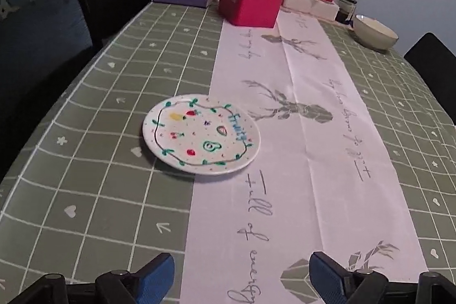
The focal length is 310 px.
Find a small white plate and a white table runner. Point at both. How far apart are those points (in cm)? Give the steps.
Small white plate: pixel (200, 135), depth ~ 37.1 cm
White table runner: pixel (320, 186), depth ~ 36.8 cm
Offset in the image plane ~ 16.1 cm
Depth offset = 37.1 - 36.8 = 0.3 cm
Distance = sqrt(offset in the image plane**2 + depth offset**2) = sqrt(16.1**2 + 0.3**2) = 16.1 cm
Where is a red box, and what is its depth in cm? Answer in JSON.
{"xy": [250, 1], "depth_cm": 60.3}
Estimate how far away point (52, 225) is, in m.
0.255
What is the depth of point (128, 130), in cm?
35.5
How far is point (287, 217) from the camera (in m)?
0.326
